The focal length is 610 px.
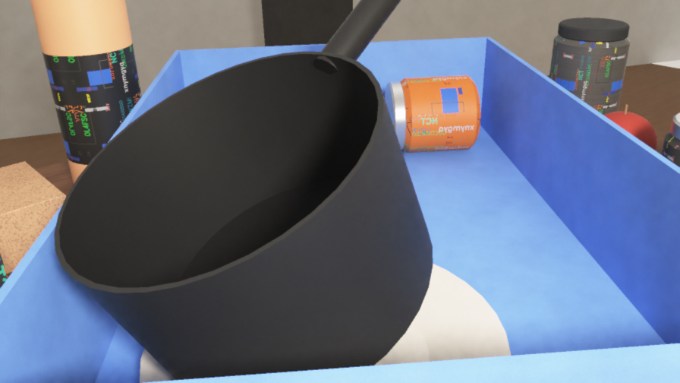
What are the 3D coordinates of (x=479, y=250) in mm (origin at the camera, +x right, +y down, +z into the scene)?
(123, 52, 543)

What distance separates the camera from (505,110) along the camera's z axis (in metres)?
0.728

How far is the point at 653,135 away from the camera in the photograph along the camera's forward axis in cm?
65.1

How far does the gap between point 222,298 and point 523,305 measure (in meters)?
0.274

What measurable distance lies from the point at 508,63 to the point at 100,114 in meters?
0.452

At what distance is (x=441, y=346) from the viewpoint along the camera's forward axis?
0.419 m

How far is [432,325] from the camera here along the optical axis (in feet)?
1.439

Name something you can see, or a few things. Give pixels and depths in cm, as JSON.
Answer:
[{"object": "jar", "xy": [591, 60], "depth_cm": 72.2}, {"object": "pot", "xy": [242, 196], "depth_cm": 48.0}]

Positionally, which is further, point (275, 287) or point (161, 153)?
point (161, 153)

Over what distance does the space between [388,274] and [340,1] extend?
2.511 metres

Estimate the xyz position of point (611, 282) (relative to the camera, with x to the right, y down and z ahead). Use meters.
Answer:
(0.218, 0.073, 0.493)

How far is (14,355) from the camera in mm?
298

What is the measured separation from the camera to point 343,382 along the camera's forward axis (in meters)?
0.239

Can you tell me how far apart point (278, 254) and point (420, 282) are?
116 mm

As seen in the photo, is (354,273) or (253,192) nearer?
(354,273)

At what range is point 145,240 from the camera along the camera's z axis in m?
0.425

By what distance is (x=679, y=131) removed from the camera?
534 millimetres

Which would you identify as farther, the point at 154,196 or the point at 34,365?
the point at 154,196
